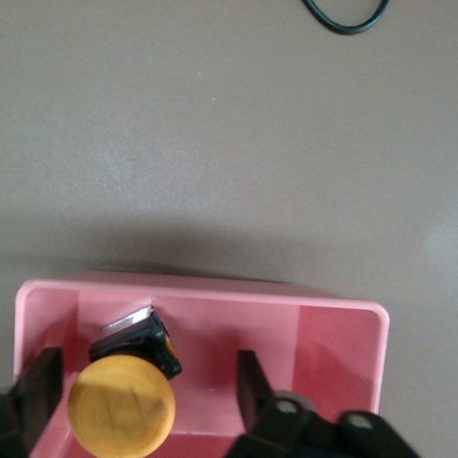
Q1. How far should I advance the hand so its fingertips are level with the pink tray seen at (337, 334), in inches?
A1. 0.6 inches

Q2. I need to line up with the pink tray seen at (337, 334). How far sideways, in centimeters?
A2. 8.9 centimeters to the right

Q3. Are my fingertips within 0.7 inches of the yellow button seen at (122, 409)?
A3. No

